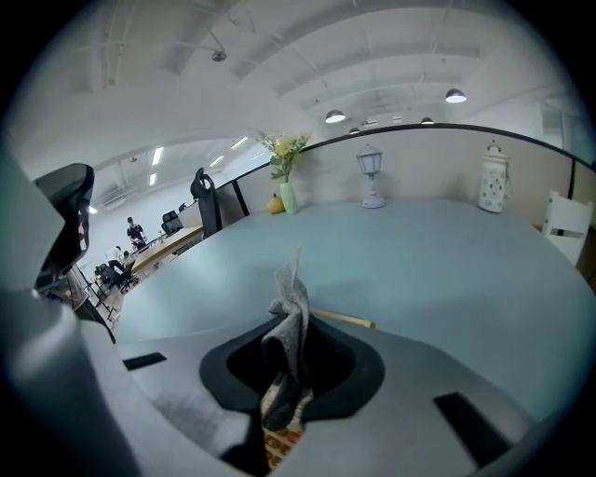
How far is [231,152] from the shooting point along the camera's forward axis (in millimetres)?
4168

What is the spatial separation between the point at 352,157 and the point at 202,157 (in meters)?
5.122

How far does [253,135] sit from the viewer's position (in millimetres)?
2568

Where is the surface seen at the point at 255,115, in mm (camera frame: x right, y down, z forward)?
(-963, -2820, 2430)

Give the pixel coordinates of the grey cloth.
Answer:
(291, 312)

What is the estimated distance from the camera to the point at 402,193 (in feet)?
1.374

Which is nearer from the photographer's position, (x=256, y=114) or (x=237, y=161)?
(x=256, y=114)

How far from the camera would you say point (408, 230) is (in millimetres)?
239

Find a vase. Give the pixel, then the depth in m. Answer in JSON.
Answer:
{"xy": [285, 191], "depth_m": 0.513}

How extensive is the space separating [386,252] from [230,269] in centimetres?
30.2

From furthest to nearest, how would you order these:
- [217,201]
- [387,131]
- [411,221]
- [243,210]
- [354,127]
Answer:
[354,127]
[243,210]
[217,201]
[387,131]
[411,221]

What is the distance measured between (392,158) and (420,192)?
151 millimetres

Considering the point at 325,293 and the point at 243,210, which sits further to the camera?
the point at 243,210

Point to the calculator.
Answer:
(277, 439)

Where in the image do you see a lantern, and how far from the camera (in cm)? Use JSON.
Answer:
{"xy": [372, 183], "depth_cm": 37.8}

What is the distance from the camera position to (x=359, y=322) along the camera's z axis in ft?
0.353

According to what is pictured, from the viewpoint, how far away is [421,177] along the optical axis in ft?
1.178

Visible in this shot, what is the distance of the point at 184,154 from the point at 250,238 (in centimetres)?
482.2

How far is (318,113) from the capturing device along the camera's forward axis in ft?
12.931

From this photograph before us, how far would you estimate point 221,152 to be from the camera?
3872mm

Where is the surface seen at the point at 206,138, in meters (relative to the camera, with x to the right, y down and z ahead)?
(-1.631, -1.840, 1.874)

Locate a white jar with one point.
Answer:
(492,183)
